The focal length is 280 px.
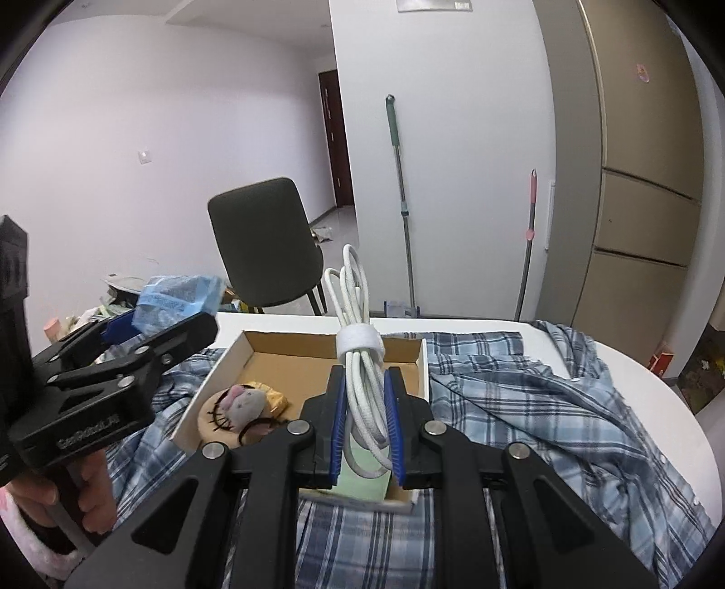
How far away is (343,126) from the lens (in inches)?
134.22

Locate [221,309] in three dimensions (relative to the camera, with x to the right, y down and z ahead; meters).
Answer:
(-0.952, 0.049, 1.729)

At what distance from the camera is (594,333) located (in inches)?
29.58

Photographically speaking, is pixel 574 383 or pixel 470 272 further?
pixel 470 272

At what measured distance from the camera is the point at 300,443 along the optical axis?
0.240 feet

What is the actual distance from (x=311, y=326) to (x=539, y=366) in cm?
33.4

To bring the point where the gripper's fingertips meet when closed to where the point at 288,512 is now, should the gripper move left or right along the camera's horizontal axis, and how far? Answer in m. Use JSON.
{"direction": "left", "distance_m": 0.018}

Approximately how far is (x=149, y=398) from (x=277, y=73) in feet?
11.508

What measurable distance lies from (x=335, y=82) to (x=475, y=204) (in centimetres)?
340.9

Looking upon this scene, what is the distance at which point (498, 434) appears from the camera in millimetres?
234

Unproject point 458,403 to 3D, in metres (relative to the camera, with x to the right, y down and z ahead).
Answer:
(0.105, 0.109, 0.275)

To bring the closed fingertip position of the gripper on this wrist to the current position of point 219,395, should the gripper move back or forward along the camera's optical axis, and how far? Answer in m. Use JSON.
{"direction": "forward", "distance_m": 0.136}

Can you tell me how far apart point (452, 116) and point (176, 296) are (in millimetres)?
1238

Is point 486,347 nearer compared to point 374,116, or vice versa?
point 486,347

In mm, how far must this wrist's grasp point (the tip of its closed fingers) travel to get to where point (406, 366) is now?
208

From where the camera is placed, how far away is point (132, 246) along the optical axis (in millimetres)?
1265

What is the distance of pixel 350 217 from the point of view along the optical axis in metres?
3.756

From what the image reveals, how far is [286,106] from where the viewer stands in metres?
2.563

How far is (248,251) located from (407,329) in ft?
2.750

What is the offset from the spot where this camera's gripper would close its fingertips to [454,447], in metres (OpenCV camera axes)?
(0.026, 0.005, -0.060)

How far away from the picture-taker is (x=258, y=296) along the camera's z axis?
1.164 meters

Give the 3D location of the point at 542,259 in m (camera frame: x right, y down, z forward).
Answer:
(0.895, -0.213, 1.159)

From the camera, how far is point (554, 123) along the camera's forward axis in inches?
31.30

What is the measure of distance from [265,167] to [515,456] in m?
2.961

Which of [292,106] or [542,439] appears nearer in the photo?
[542,439]

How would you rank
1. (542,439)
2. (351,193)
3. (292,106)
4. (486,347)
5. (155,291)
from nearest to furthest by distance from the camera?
(155,291) < (542,439) < (486,347) < (292,106) < (351,193)

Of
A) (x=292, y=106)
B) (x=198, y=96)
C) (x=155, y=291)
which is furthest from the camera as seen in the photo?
(x=292, y=106)
